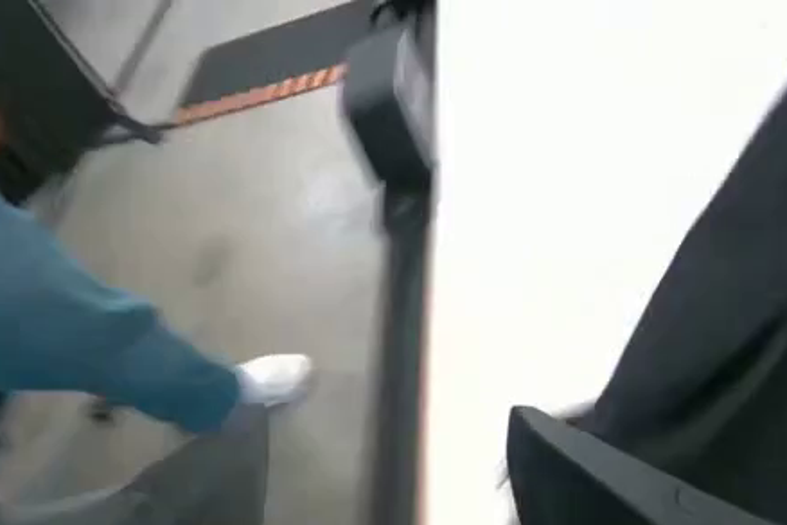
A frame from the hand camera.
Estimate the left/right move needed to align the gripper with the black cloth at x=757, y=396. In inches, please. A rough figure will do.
4 right
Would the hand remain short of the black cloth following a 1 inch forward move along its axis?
Yep
